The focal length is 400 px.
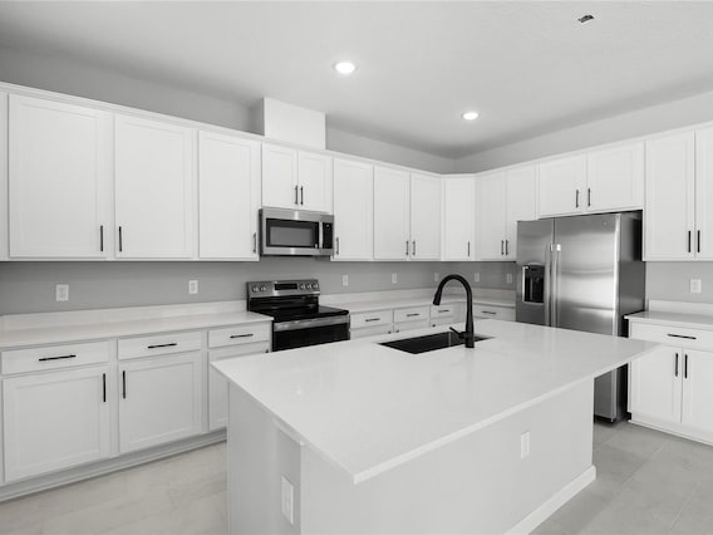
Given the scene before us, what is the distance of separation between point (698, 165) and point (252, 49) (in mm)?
3488

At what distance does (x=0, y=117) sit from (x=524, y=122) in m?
4.24

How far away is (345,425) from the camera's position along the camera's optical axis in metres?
1.07

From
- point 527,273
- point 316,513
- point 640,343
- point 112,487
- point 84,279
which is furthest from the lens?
point 527,273

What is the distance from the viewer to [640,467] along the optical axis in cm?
257

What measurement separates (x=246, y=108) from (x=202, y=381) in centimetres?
245

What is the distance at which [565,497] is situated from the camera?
220 centimetres

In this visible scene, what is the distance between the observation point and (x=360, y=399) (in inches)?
49.7

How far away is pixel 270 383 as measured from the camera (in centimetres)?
146

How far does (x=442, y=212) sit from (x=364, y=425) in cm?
402

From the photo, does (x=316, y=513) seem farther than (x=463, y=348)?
No

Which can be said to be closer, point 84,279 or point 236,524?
point 236,524

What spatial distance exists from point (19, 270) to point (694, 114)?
17.8ft

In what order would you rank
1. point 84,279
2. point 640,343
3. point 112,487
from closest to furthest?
point 640,343 → point 112,487 → point 84,279

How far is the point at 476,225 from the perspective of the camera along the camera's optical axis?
475cm

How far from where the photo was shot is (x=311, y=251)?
12.1 ft

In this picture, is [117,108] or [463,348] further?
[117,108]

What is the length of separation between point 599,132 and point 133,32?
4151 millimetres

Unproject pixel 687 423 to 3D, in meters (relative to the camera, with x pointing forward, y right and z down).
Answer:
(2.94, 2.53, 1.20)

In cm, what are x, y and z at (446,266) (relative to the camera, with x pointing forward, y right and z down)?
(545, 125, -1)

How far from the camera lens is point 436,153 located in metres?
5.30

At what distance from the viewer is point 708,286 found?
323cm

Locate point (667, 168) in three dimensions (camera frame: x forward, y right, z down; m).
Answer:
(3.19, 2.58, -0.82)
